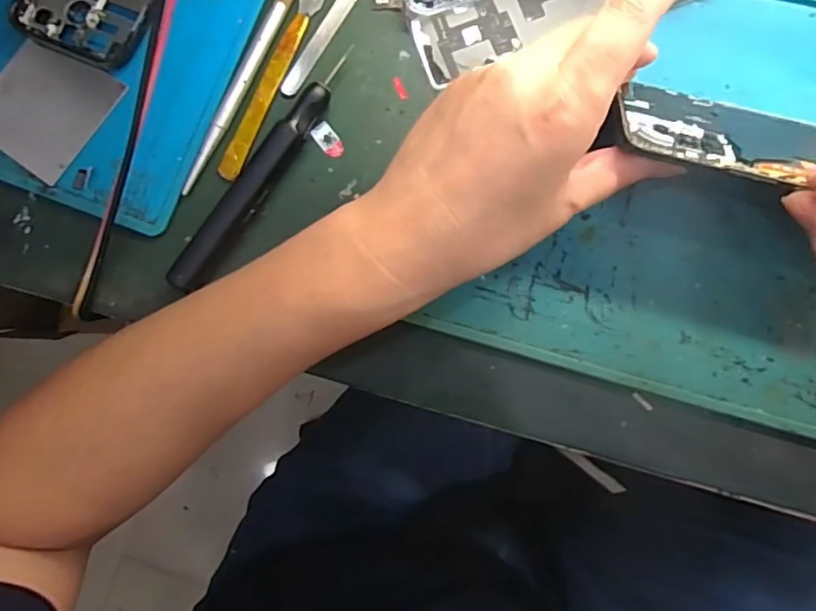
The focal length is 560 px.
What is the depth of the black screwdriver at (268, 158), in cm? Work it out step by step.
Edges: (348, 55), (172, 288)
True span parallel to the image plane ≈ 14.6 cm
Span in pixels = √((348 − 172)² + (288 − 55)²) = 292 px
Depth = focal length × true span ÷ span in pixels = 560 × 14.6 ÷ 292 = 28.0 cm
